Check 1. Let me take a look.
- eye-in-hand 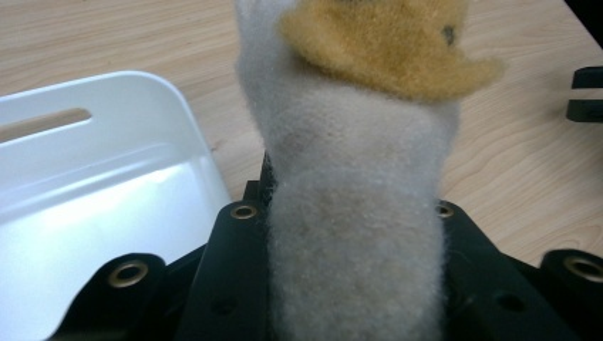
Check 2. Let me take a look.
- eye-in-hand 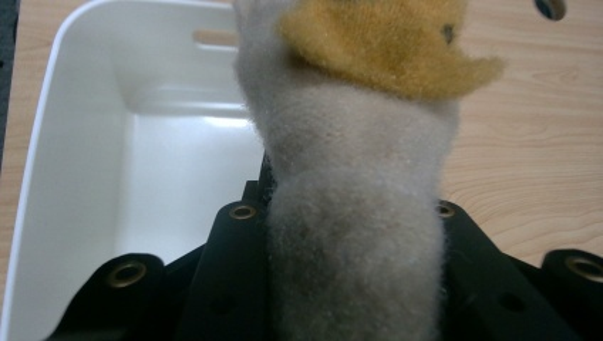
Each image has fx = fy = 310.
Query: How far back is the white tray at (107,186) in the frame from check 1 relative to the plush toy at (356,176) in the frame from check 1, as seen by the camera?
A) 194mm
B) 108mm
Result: A
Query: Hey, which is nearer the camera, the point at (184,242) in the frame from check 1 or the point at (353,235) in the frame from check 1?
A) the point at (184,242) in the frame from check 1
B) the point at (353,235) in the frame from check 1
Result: B
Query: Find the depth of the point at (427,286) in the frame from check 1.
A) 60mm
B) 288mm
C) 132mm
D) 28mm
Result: A
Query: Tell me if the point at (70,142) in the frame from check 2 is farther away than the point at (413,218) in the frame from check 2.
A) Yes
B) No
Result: A
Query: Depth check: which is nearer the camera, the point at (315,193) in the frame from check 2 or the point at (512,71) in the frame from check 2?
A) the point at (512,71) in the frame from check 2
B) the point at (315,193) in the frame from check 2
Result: B
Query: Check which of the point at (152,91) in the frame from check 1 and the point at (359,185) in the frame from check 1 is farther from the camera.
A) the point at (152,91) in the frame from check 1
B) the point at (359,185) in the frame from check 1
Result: A
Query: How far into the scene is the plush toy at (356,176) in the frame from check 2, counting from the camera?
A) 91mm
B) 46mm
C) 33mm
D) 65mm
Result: D
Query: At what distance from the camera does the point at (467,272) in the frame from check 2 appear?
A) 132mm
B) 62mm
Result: B
